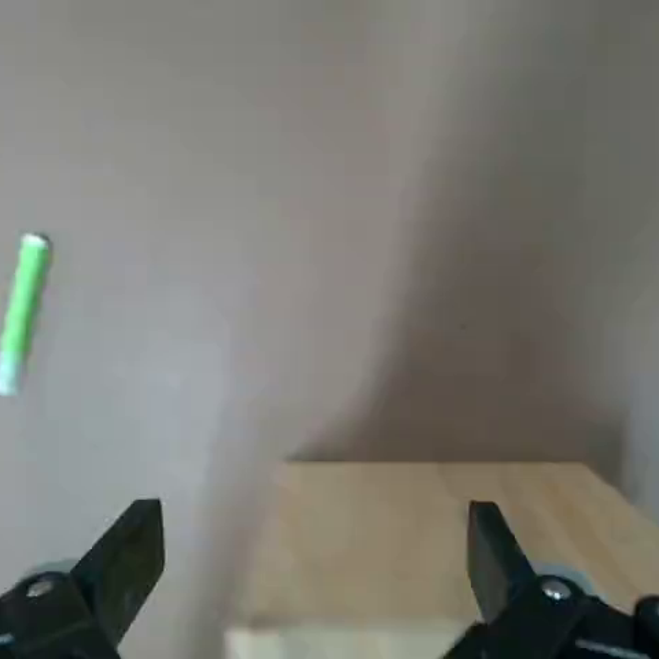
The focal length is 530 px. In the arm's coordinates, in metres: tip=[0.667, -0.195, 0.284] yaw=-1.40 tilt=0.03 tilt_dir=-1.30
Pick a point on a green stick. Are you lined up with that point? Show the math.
Green stick: pixel (24, 315)
Going straight down, the gripper lands at: (332, 359)
Offset right in the image ≈ -0.240 m
Offset up in the image ≈ 0.036 m
Image right, in the arm's axes = (cos(yaw), sin(yaw)) = (cos(-1.40), sin(-1.40)) = (0.170, -0.985)
Image up, in the arm's axes = (-sin(yaw), cos(yaw)) = (0.985, 0.170)
Move = offset right * image right + offset up * image up = -0.240 * (0.170, -0.985) + 0.036 * (0.985, 0.170) = (-0.005, 0.243) m
Target = tip + move = (0.667, -0.195) + (-0.005, 0.243) = (0.662, 0.048) m
Length of the move = sqrt((-0.005)^2 + 0.243^2) = 0.243 m
Lined up (within 0.02 m)? 0.243 >= 0.02, so no
